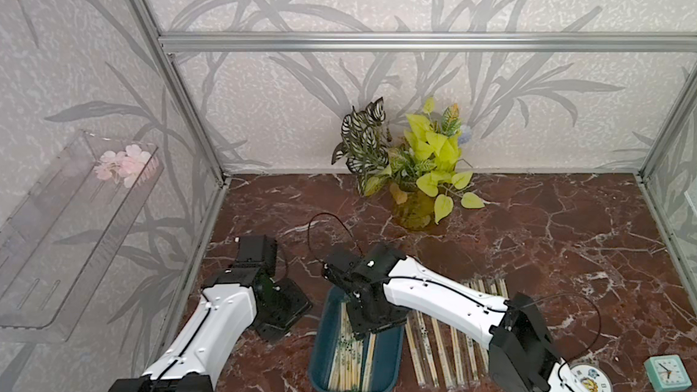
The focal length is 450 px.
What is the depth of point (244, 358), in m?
0.908
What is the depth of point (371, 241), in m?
1.089
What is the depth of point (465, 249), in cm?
107.8
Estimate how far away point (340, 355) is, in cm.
89.0
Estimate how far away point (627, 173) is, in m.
1.243
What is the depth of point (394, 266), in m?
0.679
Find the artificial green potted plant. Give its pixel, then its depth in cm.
(419, 170), 92.9 cm
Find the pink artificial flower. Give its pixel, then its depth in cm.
(134, 167), 77.0 cm
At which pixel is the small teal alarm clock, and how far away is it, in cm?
(667, 373), 86.2 cm
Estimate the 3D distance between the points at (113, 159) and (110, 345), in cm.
35.1
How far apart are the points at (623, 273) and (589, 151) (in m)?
0.365
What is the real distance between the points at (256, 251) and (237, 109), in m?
0.543
